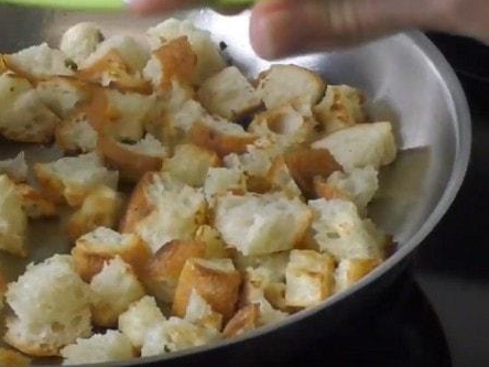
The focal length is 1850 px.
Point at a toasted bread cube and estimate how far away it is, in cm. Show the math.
Location: (47, 308)
Opposite edges: (30, 354), (68, 256)
Size in the image = sqrt((68 - 30)**2 + (354 - 256)**2) = 105 px
Actual size ~ 3.5 cm
Distance = focal length * actual size / size in the image = 1850 * 3.5 / 105 = 61.7 cm
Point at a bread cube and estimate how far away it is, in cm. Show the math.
Location: (261, 222)
Opposite edges: (214, 219), (310, 224)
Size in the image = sqrt((310 - 214)**2 + (224 - 219)**2) = 96 px
Actual size ~ 3.3 cm
Distance = focal length * actual size / size in the image = 1850 * 3.3 / 96 = 63.6 cm
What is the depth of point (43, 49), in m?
0.737
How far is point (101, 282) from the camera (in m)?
0.627
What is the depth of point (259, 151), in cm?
68.0
